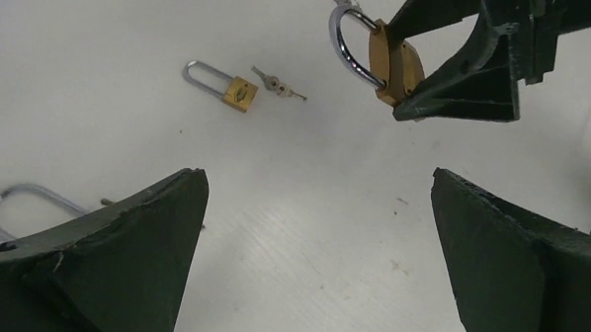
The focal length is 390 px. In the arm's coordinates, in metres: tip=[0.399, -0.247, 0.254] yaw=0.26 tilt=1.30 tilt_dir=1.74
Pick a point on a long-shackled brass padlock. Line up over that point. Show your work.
Long-shackled brass padlock: pixel (396, 71)
Going straight down, the gripper lands at: (246, 245)
Error right in the picture ≈ 0.077 m
Error up in the picture ≈ 0.102 m
Picture right, in the arm's axes = (cos(yaw), sin(yaw)) = (cos(0.26), sin(0.26)) = (0.966, 0.257)
Picture up, in the arm's axes = (-sin(yaw), cos(yaw)) = (-0.257, 0.966)
Move = error right × picture right + error up × picture up = 0.077 × (0.966, 0.257) + 0.102 × (-0.257, 0.966) = (0.048, 0.118) m
Target = tip + move = (0.399, -0.247) + (0.048, 0.118) = (0.447, -0.129) m
Distance to move = √(0.048² + 0.118²) = 0.127 m
Lined up already (within 0.02 m)? 0.127 ≥ 0.02, so no
